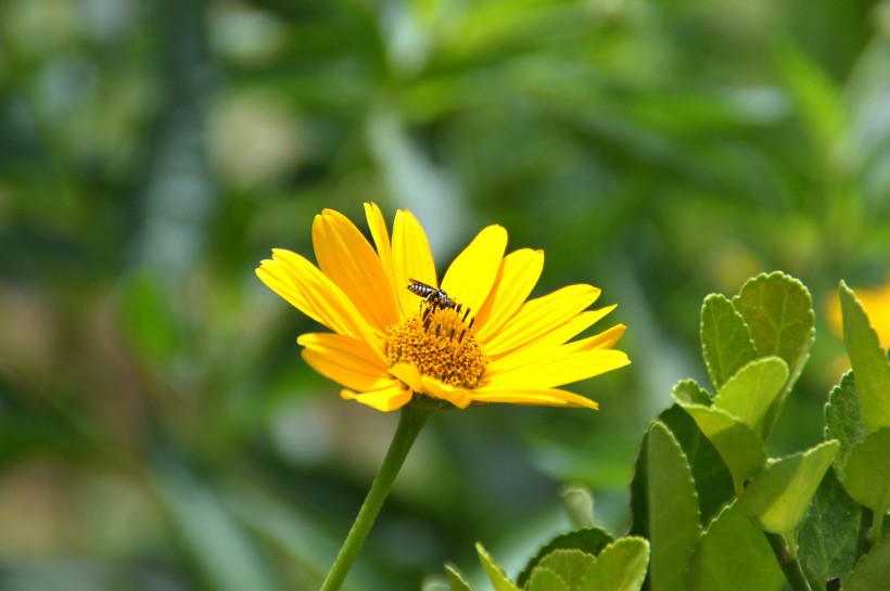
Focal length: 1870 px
The direct distance between the green stem located at column 380, row 487 and the yellow flower located at column 439, row 324 works out to 5.5 cm.
In camera coordinates, point column 370, row 261 has a depth of 29.2 cm.
Measured from the camera, the green stem located at column 380, row 487 is 25.6 cm away.
The distance from the camera to the yellow flower located at column 439, row 324 is 30.6 cm.
Between the flower disc florets and the green leaf located at column 778, row 328, the one that comes first in depth is the green leaf.
The camera sees point column 421, row 312 at a depth of 31.4 cm.
The image puts point column 319, row 355 at a depth of 26.1 cm.
A straight line from the green leaf located at column 778, row 328 to the flower disc florets located at column 437, row 347 would be 6.5 cm long.
